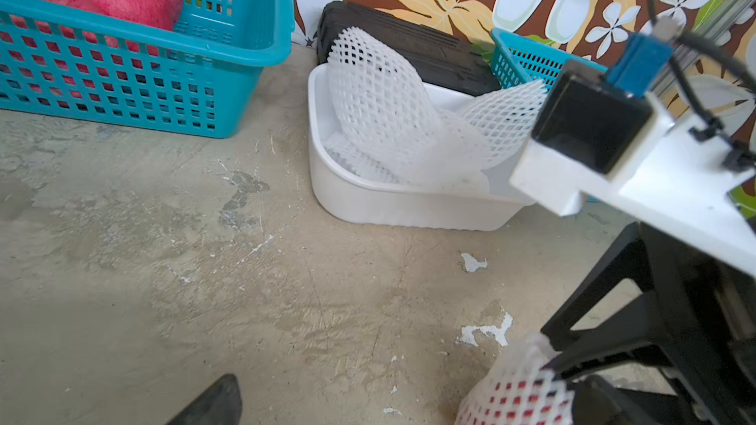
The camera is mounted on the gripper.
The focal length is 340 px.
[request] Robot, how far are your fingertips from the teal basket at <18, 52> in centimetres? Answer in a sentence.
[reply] The straight-line distance between the gripper tips and the teal basket at <18, 52> is 31.3 centimetres.
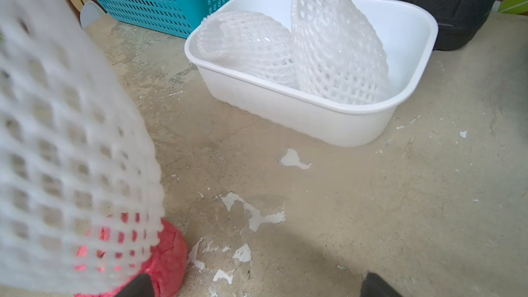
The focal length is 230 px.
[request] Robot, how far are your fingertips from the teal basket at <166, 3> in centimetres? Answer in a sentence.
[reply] The straight-line distance between the gripper tips and the teal basket at <166, 3> is 38.2 centimetres.
